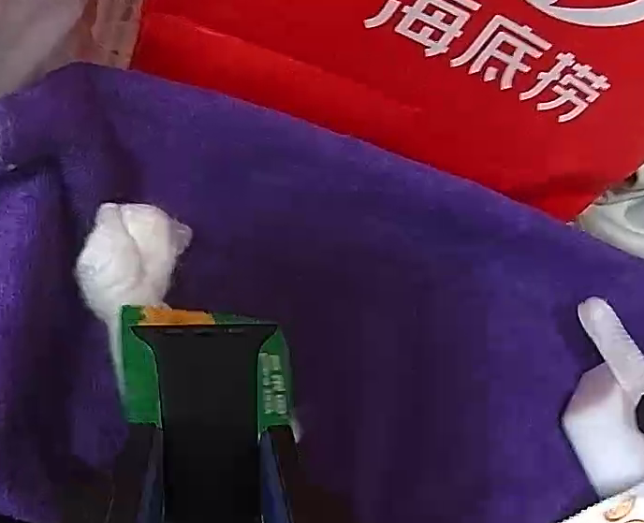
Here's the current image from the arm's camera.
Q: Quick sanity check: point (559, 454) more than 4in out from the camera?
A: yep
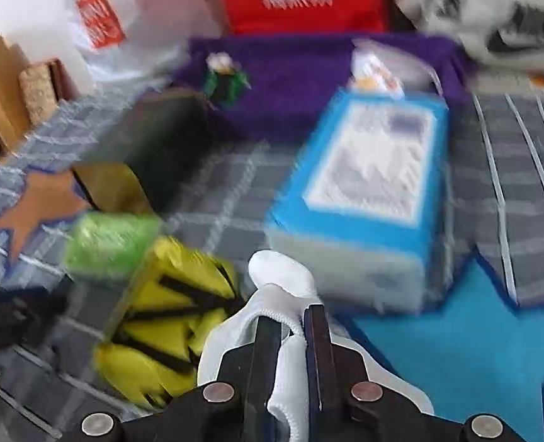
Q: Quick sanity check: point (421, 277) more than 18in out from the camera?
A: nope
